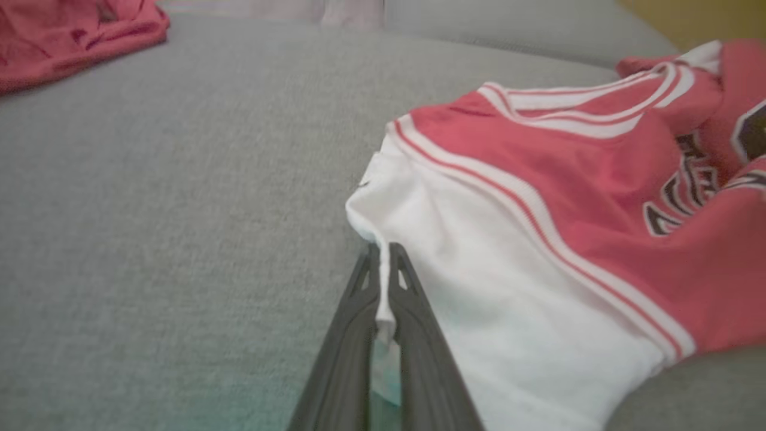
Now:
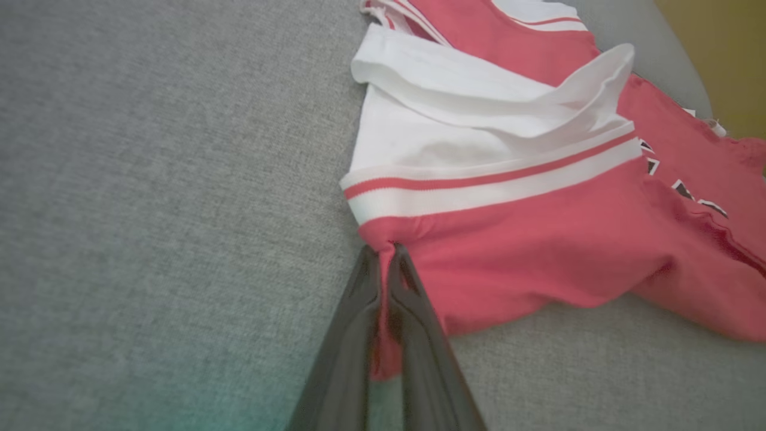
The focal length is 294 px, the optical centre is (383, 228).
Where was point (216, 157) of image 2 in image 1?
[155, 293]
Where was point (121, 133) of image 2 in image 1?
[72, 294]
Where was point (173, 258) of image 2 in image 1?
[121, 405]
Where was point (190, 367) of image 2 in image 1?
out of view
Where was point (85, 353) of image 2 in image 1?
out of view
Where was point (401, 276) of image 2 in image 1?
on the gripper
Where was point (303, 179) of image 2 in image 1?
[239, 290]
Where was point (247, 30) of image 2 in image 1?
[180, 164]
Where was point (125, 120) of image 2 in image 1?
[76, 280]
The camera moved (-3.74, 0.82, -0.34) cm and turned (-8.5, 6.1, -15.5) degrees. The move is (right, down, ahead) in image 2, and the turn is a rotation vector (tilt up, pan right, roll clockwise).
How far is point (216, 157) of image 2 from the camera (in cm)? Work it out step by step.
In image 1: (155, 293)
Lens distortion: small
Corrected for the turn = (155, 293) rotated by (8.5, -6.1, 15.5) degrees = (98, 180)
Shift in x = 98 - 216 = -118 px
Pixels from centre = 98 - 383 = -285 px
Depth = (focal length * move right - pixels from centre * move ahead) / shift = (294 * (-3.74) - (-285) * (-0.34)) / (-118) = (-1099.56 - 96.9) / (-118) = -1196.46 / (-118) = 10.1 cm
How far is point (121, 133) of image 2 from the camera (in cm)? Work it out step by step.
In image 1: (72, 294)
Lens distortion: too large to triangulate
Depth ≈ 8.9 cm
